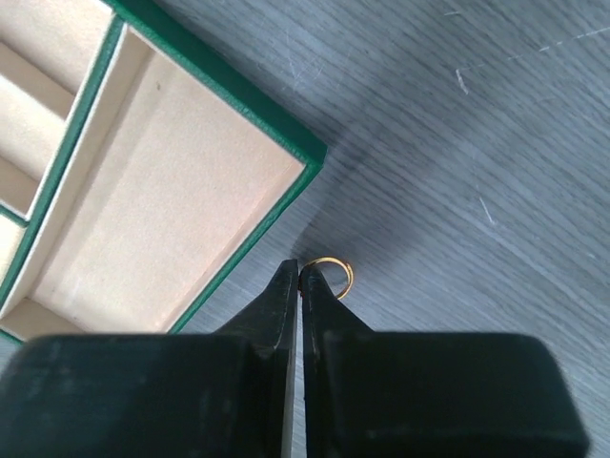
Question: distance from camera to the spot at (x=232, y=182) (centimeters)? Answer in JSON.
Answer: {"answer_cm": 13.8}

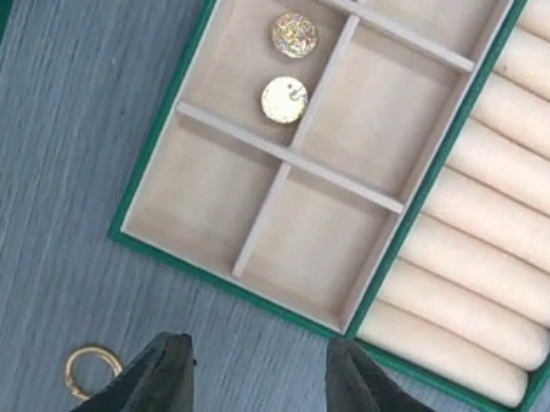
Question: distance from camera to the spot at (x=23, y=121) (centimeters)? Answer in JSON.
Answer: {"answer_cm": 24.7}

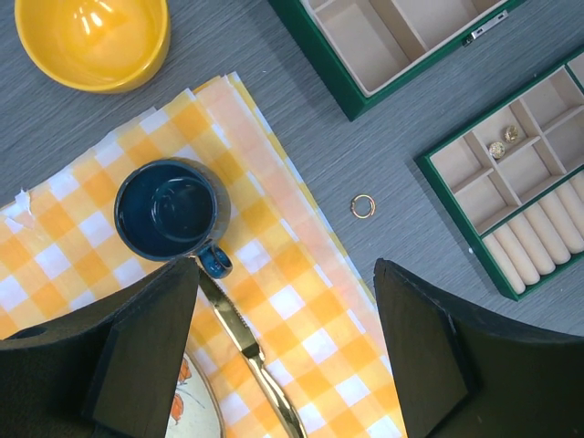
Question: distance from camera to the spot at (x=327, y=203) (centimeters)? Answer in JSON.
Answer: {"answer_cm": 33.0}

